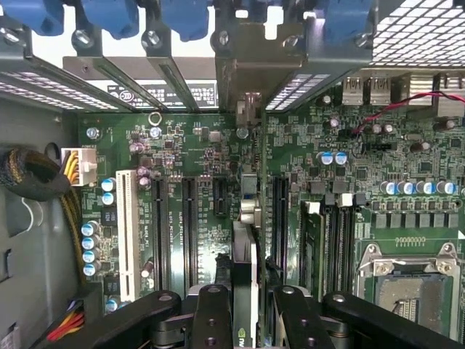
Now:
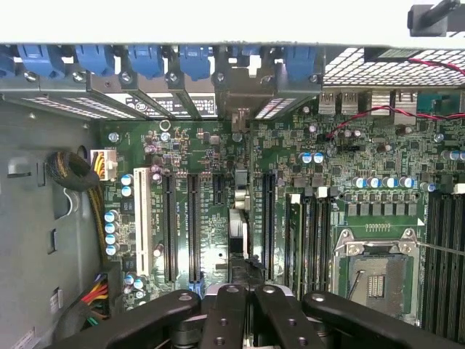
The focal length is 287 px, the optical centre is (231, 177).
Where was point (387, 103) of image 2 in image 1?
[429, 90]
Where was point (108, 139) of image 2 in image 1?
[86, 136]
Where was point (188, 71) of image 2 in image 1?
[175, 26]
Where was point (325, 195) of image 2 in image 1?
[349, 203]
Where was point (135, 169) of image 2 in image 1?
[118, 172]
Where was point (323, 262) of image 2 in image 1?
[345, 282]
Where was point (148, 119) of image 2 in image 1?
[135, 111]
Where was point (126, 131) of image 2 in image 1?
[107, 125]
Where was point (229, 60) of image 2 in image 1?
[237, 14]
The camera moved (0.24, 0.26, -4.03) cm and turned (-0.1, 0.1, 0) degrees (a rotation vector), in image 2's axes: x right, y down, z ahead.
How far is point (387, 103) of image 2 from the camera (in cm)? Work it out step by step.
In image 1: (429, 90)
Lens distortion: small
Corrected for the turn = (429, 90) rotated by (0.1, -0.1, 0) degrees = (428, 90)
Disparity in x = 428 - 387 = 41 px
Pixels from centre = 428 - 231 = 197 px
Depth = (focal length * move right - pixels from centre * move ahead) / disparity = (287 * 0.24 - 197 * (-4.03)) / 41 = (68.88 - (-793.91)) / 41 = 862.79 / 41 = 21.0 cm
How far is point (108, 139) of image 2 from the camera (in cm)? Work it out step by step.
In image 1: (86, 136)
Lens distortion: small
Corrected for the turn = (86, 136) rotated by (0.1, -0.1, 0) degrees = (85, 135)
Disparity in x = 85 - 108 = -23 px
Pixels from centre = 85 - 231 = -146 px
Depth = (focal length * move right - pixels from centre * move ahead) / disparity = (287 * 0.24 - (-146) * (-4.03)) / (-23) = (68.88 - 588.38) / (-23) = -519.5 / (-23) = 22.6 cm
